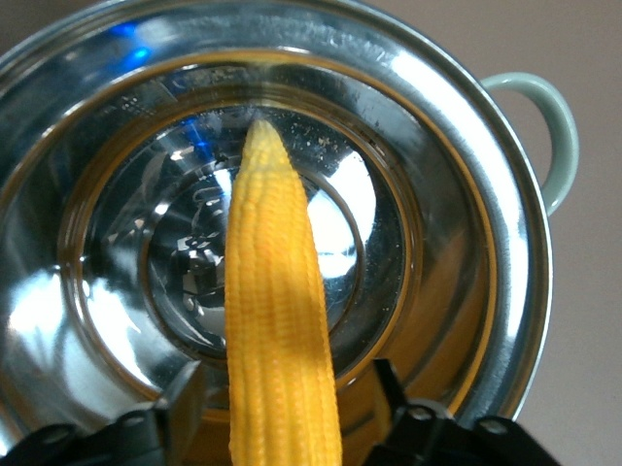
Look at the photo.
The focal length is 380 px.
1. Say which is more distant from the camera: the spot at (588,44) or the pot at (486,194).
spot at (588,44)
2. Say which is more distant from the camera: the spot at (148,75) or the corn at (276,311).
corn at (276,311)
3. Say which is more distant from the camera: the spot at (568,246) or the spot at (305,209).
spot at (568,246)
4. The pot at (486,194) to the spot at (588,44), how far? I need it in inches. Just the number.
9.6
5. In this picture, how far from the camera is the spot at (520,197)? I need it in inches. Just the number.
5.7
